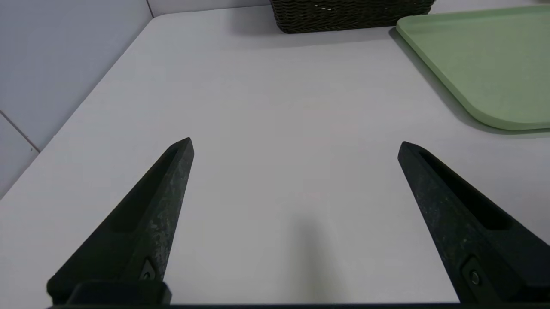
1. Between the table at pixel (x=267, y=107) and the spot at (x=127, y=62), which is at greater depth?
The spot at (x=127, y=62)
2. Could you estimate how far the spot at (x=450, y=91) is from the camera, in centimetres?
Around 29.6 cm
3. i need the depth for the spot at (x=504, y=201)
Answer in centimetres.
Around 19.7 cm
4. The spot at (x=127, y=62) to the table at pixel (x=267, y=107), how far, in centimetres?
Around 25.6 cm
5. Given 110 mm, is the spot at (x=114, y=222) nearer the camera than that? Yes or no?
Yes
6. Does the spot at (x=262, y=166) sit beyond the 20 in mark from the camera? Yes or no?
No
